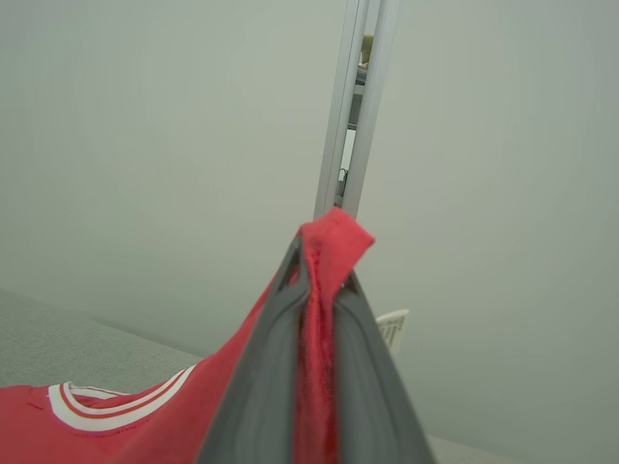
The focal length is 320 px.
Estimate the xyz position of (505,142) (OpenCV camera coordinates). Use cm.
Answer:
(33.6, -15.5, 53.7)

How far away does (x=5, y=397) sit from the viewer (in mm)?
286

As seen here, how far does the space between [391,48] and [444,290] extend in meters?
0.454

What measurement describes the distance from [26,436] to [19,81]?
2.834 ft

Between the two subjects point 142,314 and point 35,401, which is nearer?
point 35,401

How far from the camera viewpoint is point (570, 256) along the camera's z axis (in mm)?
537

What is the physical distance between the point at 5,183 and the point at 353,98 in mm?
922

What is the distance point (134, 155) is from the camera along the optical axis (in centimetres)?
72.5

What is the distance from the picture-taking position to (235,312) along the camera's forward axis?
0.733 meters

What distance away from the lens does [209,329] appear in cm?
76.0

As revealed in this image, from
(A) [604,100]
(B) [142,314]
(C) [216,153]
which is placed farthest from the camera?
(B) [142,314]

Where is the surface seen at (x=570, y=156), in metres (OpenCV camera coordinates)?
(0.439, -0.127, 0.513)

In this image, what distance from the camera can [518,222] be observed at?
1.810 feet

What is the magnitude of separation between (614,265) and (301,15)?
2.332 feet

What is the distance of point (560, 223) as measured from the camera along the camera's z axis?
0.533 meters

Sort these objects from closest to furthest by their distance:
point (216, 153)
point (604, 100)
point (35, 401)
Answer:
1. point (35, 401)
2. point (604, 100)
3. point (216, 153)

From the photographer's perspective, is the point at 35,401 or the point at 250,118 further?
the point at 250,118

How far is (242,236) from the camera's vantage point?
69.3 cm

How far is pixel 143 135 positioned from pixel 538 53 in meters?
0.761

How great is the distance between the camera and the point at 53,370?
0.347 metres

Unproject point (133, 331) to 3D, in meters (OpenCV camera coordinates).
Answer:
(-0.458, 0.260, 0.819)

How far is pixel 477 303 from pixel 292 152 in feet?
1.538

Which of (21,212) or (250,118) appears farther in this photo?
(21,212)
